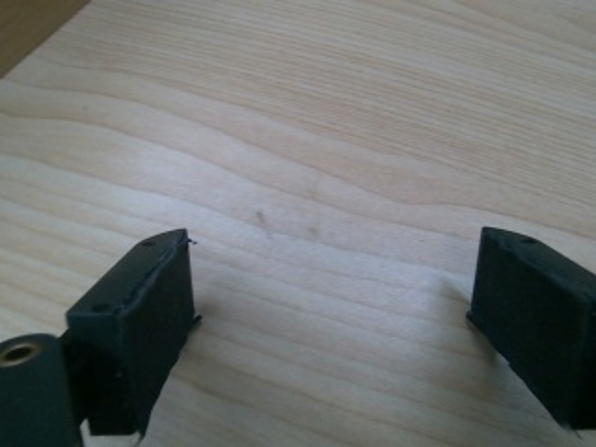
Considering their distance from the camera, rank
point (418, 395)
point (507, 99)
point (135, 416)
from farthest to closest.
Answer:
1. point (507, 99)
2. point (418, 395)
3. point (135, 416)

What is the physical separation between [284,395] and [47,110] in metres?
0.122

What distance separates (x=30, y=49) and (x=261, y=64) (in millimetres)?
87

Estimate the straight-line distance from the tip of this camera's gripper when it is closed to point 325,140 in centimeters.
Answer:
3.9

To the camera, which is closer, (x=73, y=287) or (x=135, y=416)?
(x=135, y=416)

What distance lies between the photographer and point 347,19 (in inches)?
6.47

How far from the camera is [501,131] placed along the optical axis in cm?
13.5

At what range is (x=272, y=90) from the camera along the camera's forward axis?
0.143m

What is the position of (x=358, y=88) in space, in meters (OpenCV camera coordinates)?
(0.022, -0.048, 0.144)

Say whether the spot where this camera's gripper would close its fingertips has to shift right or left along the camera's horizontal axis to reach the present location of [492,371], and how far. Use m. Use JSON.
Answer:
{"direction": "right", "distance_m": 0.038}

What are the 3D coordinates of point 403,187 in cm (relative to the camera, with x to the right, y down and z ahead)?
(3.2, -1.1, 12.3)

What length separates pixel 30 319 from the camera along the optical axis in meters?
0.102

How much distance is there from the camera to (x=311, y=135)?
13.3 cm

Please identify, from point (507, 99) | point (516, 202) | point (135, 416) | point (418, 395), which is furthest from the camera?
point (507, 99)

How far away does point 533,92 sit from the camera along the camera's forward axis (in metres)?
0.144

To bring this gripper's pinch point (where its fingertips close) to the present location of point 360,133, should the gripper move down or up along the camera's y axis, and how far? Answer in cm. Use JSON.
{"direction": "up", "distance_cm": 3.6}

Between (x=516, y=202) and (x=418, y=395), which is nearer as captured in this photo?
(x=418, y=395)

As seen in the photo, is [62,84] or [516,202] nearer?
[516,202]

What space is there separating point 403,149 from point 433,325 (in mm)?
57

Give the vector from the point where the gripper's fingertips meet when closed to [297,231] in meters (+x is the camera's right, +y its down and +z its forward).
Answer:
(-0.009, -0.004, 0.003)

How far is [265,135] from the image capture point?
5.25 inches

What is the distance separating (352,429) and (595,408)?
47 millimetres

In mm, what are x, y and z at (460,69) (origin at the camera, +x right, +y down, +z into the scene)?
(61, -57, 149)

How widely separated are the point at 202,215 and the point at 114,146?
4.1cm

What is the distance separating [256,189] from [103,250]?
4.6cm

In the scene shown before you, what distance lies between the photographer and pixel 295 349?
0.324 ft

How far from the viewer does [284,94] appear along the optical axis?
5.62 inches
